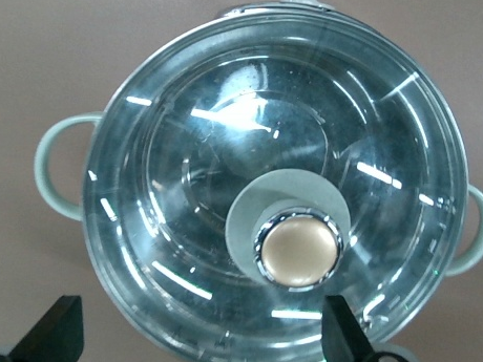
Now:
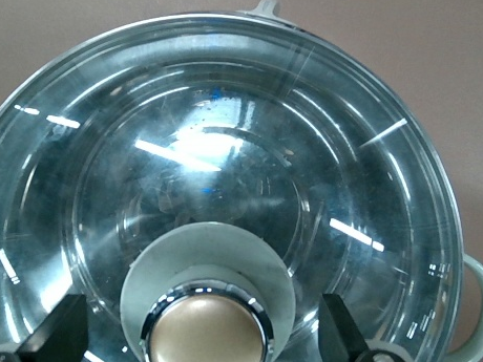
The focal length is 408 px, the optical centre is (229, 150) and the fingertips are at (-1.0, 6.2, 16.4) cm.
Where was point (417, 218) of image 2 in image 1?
[432, 159]
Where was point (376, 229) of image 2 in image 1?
[395, 169]
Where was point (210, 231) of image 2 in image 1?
[289, 175]
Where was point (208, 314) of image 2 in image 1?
[298, 230]
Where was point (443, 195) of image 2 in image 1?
[454, 137]
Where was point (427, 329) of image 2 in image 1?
[435, 252]
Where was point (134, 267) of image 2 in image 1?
[235, 204]
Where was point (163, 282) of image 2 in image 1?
[257, 214]
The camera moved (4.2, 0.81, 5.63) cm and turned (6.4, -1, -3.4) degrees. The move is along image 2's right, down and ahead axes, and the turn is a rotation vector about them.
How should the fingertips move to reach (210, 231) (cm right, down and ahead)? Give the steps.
Match in image 1: (289, 175)
Lens distortion: small
Without the rotation = (289, 175) rotated by (-6.4, 1, 3.4) degrees = (294, 225)
Shift in x = 294 - 210 = 84 px
Pixels from centre = 294 - 229 = 65 px
Depth = (focal length × move right - pixels from centre × move ahead) / shift = (408 × 4.2 - 65 × 5.63) / 84 = (1713.6 - 365.95) / 84 = 1347.65 / 84 = 16.0 cm
Right of the camera = (x - centre x) × depth / focal length = (210 - 229) × 16.0 / 408 = -0.7 cm
Down from the camera = (y - centre y) × depth / focal length = (231 - 150) × 16.0 / 408 = 3.2 cm
Offset = (right, down, depth) - fingertips = (-0.7, 3.2, 16.0) - (-1.0, 6.2, 16.4) = (0.3, -3.0, -0.4) cm
Would the fingertips close on that exact spot? no
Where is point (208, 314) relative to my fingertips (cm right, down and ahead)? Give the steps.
Match in image 1: (298, 230)
Lens distortion: small
Without the rotation = (298, 230) rotated by (-6.4, 1, 3.4) degrees = (301, 283)
Shift in x = 301 - 208 = 93 px
Pixels from centre = 301 - 229 = 72 px
Depth = (focal length × move right - pixels from centre × move ahead) / shift = (408 × 4.2 - 72 × 5.63) / 93 = (1713.6 - 405.36) / 93 = 1308.24 / 93 = 14.1 cm
Right of the camera = (x - centre x) × depth / focal length = (208 - 229) × 14.1 / 408 = -0.7 cm
Down from the camera = (y - centre y) × depth / focal length = (314 - 150) × 14.1 / 408 = 5.7 cm
Offset = (right, down, depth) - fingertips = (-0.7, 5.7, 14.1) - (-1.0, 6.2, 16.4) = (0.3, -0.5, -2.3) cm
Would the fingertips close on that exact spot? yes
